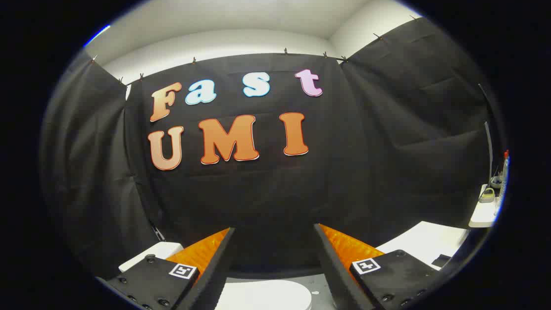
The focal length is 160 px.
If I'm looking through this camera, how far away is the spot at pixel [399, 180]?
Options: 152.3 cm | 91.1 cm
91.1 cm

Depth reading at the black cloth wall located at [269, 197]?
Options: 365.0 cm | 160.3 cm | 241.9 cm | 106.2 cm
106.2 cm

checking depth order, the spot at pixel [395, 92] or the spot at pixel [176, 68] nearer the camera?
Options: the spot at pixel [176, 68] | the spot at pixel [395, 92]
the spot at pixel [395, 92]

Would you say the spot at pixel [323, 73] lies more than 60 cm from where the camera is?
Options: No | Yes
Yes

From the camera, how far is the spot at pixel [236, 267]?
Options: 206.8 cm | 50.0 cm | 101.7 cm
101.7 cm

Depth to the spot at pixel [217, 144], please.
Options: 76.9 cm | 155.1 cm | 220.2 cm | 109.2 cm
109.2 cm

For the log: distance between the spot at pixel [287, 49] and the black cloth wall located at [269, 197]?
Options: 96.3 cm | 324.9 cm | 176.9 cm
176.9 cm

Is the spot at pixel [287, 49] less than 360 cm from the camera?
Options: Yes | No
Yes

